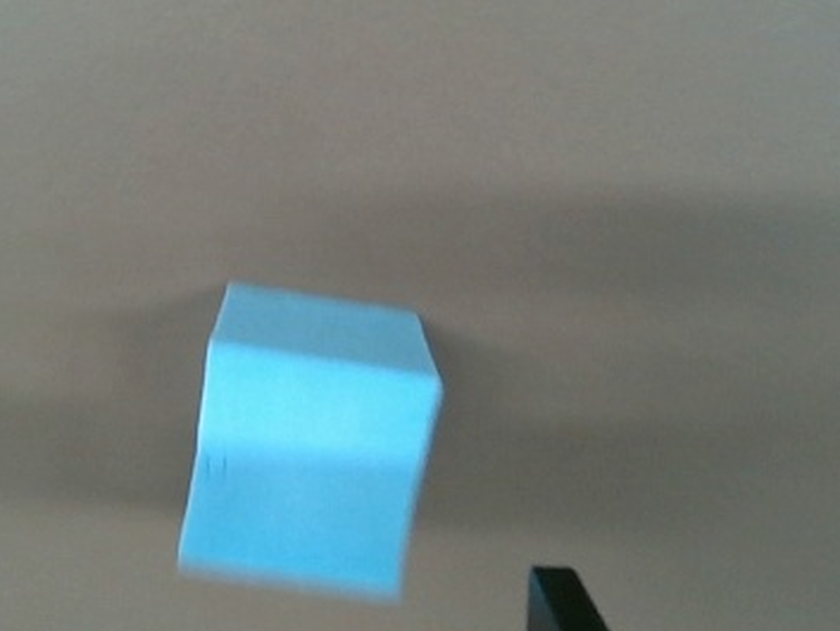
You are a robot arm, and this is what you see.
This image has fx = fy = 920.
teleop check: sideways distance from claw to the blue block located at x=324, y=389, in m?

Relative to the jaws, the side-to-side position of the blue block located at x=324, y=389 is 0.011 metres right.

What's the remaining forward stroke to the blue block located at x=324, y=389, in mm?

In the gripper's forward direction, the gap from the tips to the blue block located at x=324, y=389 measures 74 millimetres.

